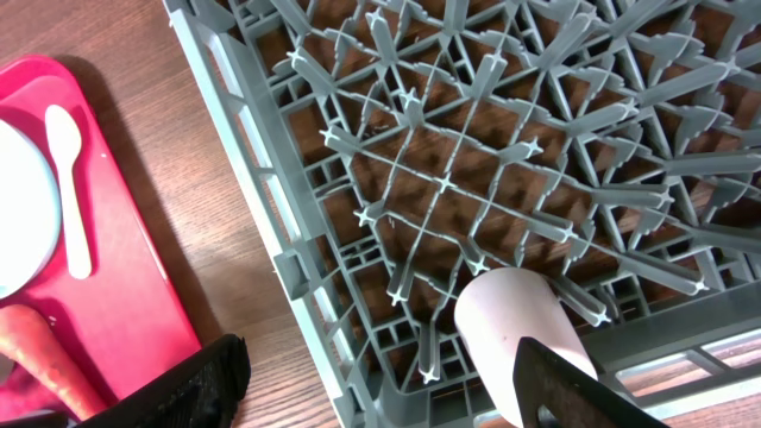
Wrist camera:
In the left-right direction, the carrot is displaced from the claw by 0.320 meters left.
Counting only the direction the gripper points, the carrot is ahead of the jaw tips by 0.196 meters.
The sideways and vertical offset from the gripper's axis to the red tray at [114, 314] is 0.255 meters left and 0.172 meters down.
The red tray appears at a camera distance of 0.370 meters.
